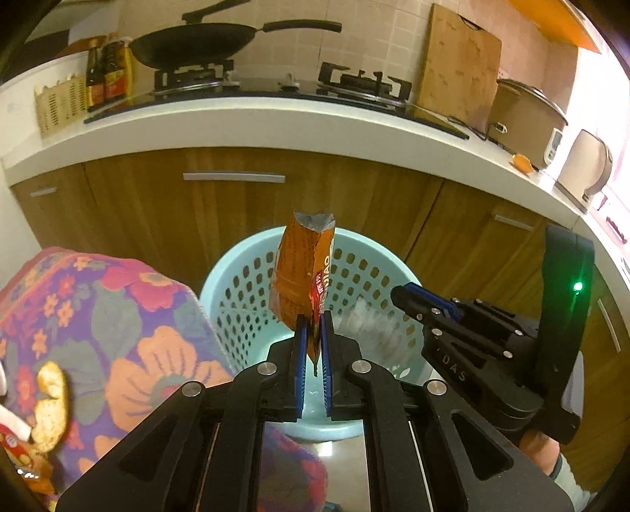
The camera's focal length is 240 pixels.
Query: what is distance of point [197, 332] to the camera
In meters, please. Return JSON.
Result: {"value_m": 0.164}
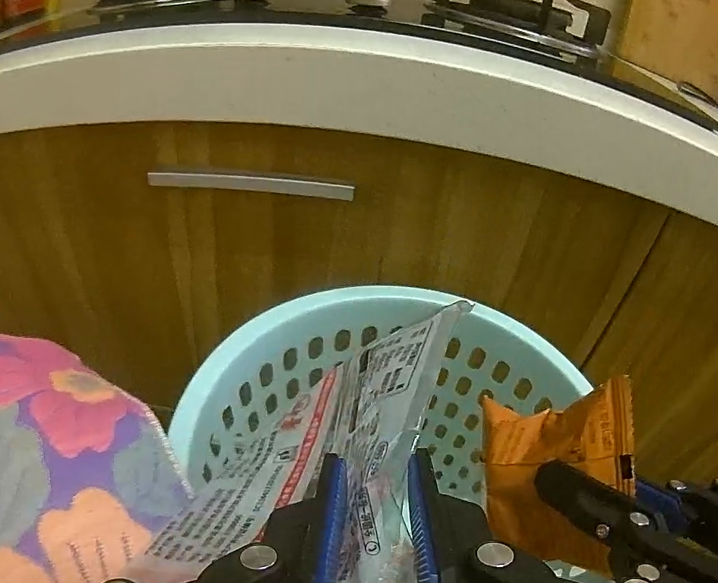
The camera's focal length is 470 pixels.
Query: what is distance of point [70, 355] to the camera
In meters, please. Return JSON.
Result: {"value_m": 0.238}
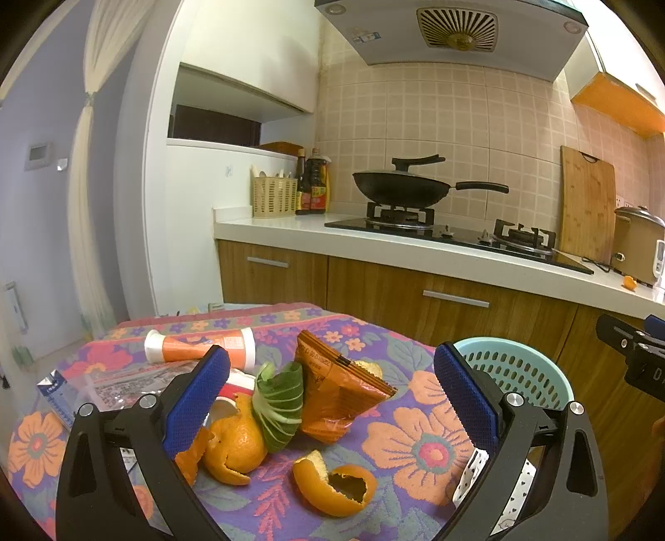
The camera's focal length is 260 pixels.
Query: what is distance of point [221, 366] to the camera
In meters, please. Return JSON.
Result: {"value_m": 0.098}
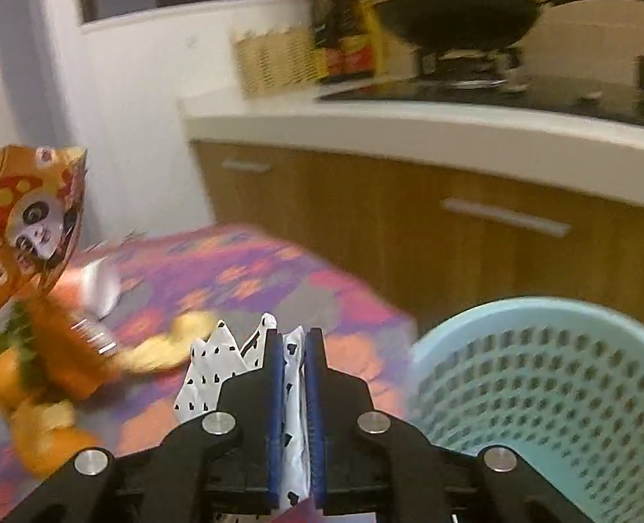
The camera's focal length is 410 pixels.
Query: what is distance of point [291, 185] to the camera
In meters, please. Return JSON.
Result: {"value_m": 0.646}
